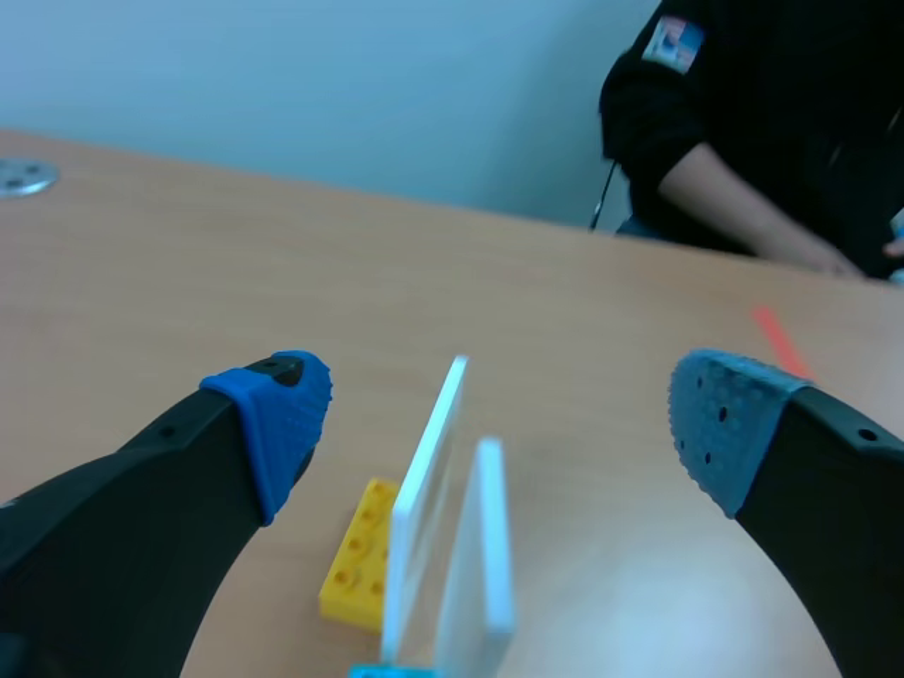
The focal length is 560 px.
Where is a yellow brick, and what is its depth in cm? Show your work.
Pixel: (353, 589)
Endpoints: (349, 622), (365, 488)
Span in pixels = sqrt((365 - 349)^2 + (622 - 488)^2) = 135 px
True span ≈ 5.9 cm
Depth = focal length * true span / span in pixels = 560 * 5.9 / 135 = 24.5 cm
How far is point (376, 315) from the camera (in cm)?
40.2
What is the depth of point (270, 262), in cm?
43.1
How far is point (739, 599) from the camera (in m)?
0.274
